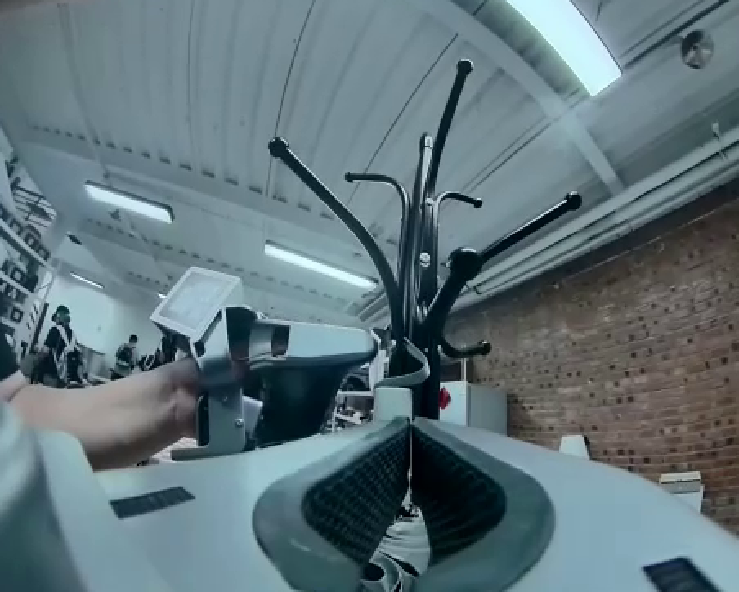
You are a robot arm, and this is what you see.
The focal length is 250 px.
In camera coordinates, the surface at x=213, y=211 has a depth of 2575 mm.
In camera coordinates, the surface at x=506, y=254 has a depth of 2431 mm.
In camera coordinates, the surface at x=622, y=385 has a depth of 1111 mm.
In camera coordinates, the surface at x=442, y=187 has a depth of 1831 mm.
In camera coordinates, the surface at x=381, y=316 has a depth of 3885 mm.
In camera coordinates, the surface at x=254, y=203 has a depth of 2225 mm.
